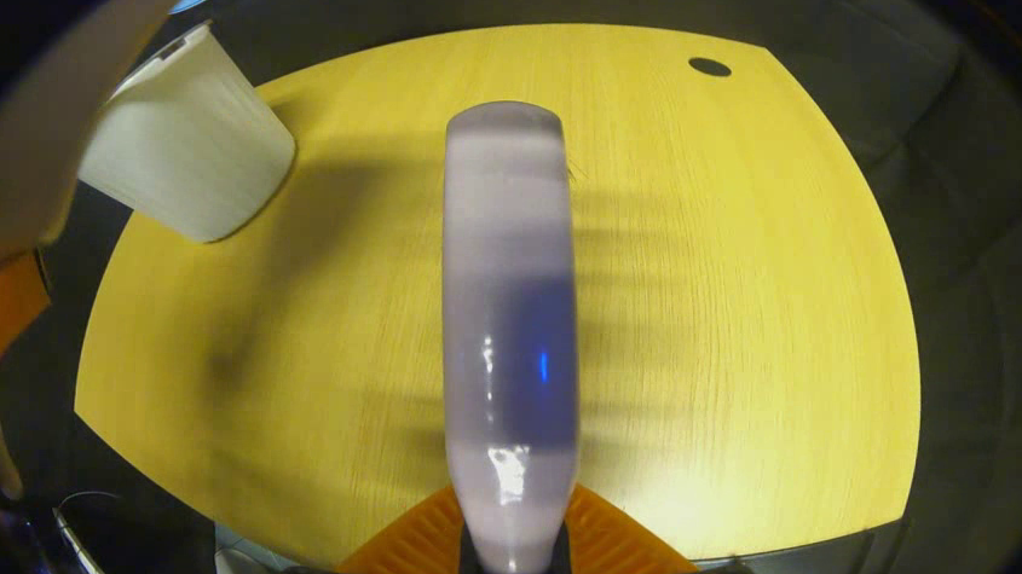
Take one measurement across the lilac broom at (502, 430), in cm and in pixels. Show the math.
Physical span ≈ 3.4 cm
Opposite edges: (445, 432), (576, 429)
Span in the image = √((576 − 445)² + (432 − 429)²) = 131 px
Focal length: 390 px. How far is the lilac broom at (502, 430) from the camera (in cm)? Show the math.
Depth = focal length × physical span ÷ span in the image = 390 × 3.4 ÷ 131 = 10.1 cm
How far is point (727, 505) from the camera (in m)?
0.175
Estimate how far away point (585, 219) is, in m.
0.235
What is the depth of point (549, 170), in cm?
9.9
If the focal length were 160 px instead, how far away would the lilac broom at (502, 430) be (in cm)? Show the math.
Depth = focal length × physical span ÷ span in the image = 160 × 3.4 ÷ 131 = 4.2 cm
